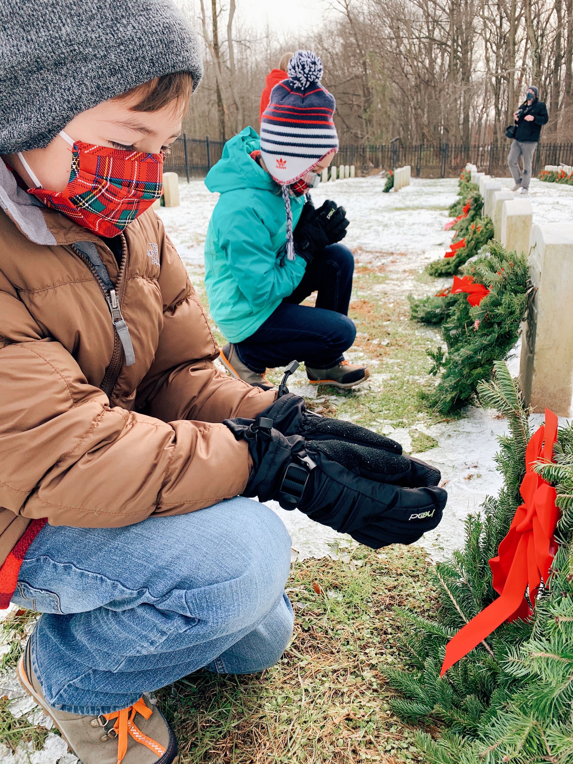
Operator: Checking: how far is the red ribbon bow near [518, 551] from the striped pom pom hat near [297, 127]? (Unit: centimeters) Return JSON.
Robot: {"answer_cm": 91.0}
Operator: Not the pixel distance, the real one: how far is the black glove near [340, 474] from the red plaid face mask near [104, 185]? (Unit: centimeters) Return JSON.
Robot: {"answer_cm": 37.1}
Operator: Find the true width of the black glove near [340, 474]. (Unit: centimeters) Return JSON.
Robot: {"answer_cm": 10.8}
